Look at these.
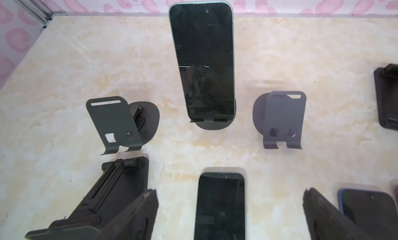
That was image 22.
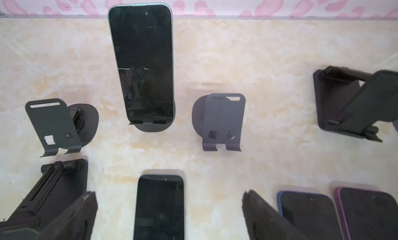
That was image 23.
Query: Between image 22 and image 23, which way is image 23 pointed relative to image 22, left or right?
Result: right
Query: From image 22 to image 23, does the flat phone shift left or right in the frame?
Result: left
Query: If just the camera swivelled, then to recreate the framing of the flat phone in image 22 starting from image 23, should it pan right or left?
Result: left
